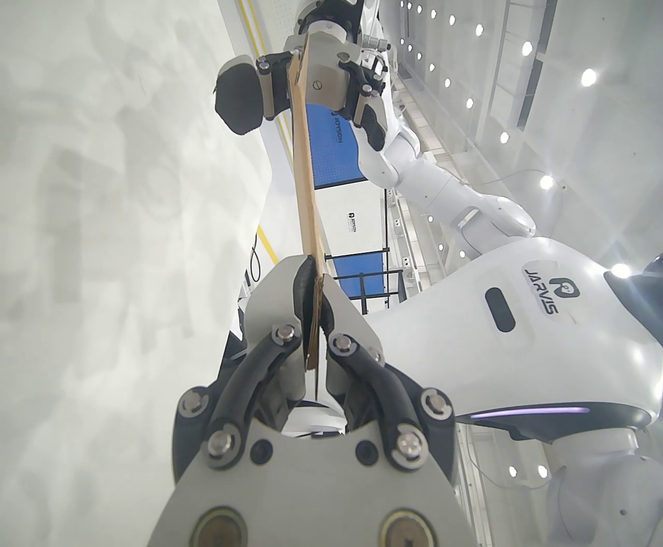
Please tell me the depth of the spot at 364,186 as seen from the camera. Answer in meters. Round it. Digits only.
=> 3.4
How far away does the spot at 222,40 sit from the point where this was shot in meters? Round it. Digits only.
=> 0.4
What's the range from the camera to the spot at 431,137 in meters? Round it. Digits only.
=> 5.5
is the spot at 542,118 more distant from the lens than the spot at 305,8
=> Yes.
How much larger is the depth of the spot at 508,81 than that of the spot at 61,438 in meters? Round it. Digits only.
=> 3.5
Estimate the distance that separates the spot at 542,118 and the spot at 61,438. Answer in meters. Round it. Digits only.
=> 5.2
